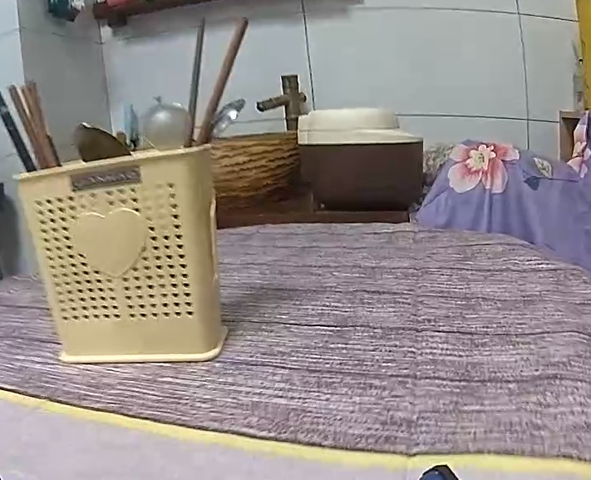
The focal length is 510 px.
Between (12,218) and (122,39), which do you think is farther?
(122,39)

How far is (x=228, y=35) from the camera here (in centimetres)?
133.8

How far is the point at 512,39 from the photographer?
124.6cm

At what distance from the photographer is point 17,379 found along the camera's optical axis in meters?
0.344

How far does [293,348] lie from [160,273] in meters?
0.114

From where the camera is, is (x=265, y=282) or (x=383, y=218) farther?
(x=383, y=218)

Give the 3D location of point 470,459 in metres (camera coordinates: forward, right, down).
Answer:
(0.233, 0.093, 0.106)

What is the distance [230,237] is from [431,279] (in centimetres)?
34.6

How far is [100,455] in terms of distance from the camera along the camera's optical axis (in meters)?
0.252

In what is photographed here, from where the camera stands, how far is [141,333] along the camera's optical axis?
14.39 inches

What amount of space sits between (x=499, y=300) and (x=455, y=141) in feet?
3.180

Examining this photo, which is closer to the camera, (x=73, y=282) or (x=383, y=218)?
(x=73, y=282)

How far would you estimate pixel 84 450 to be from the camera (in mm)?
255

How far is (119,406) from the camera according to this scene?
0.999ft

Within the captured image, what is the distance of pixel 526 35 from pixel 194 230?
127.9 centimetres

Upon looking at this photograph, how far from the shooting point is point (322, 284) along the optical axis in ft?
1.712

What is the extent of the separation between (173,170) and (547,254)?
45.3 cm

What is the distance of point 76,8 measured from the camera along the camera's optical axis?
1.119 meters

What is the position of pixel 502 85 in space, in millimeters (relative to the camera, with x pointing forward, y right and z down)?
(1281, 572, -435)

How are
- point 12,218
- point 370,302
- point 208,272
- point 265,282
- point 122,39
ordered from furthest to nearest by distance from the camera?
point 122,39 > point 12,218 > point 265,282 > point 370,302 > point 208,272

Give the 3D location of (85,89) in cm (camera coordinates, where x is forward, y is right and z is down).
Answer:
(127.9, -55.3, -43.1)

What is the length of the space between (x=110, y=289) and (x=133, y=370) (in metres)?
0.063

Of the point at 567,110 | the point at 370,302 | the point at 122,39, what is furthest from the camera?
the point at 122,39
